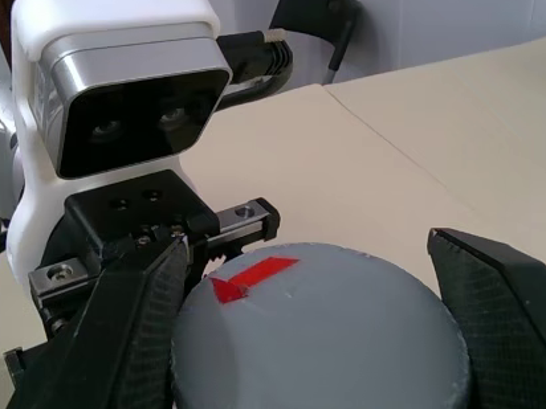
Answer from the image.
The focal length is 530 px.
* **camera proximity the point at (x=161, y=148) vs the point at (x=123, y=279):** the point at (x=123, y=279)
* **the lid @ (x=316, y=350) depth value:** 7.8 centimeters
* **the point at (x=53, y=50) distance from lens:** 10.9 centimeters
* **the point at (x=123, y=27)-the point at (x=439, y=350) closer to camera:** the point at (x=439, y=350)
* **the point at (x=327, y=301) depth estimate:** 8.7 centimeters
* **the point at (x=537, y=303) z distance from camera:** 7.0 centimeters
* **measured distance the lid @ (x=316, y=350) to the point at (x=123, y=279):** 3.1 centimeters
